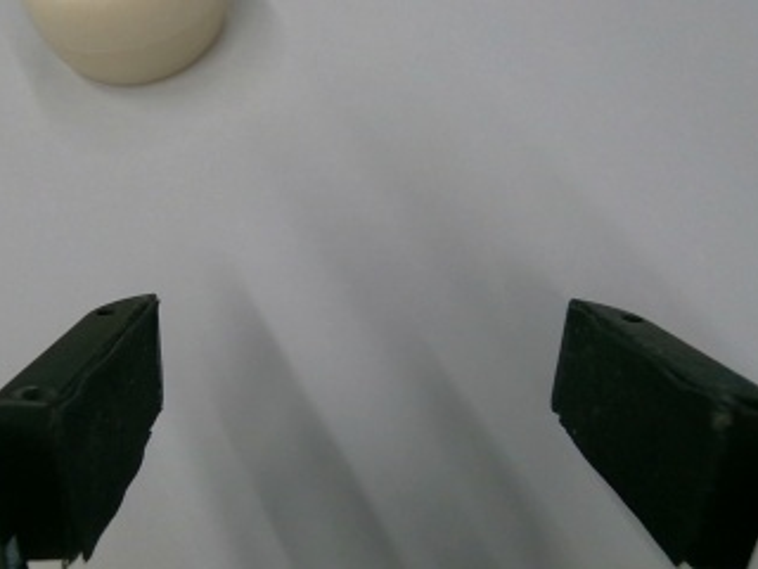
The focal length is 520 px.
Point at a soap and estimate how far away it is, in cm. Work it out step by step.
Position in the image: (126, 36)
Edge pixels: (48, 42), (212, 42)
Size in the image = 212 - 48 = 164 px
True size ≈ 5.0 cm
Depth = focal length · true size / size in the image = 520 · 5.0 / 164 = 15.9 cm
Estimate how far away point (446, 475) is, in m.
0.123
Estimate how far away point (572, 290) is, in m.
0.136
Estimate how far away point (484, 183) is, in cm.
14.9
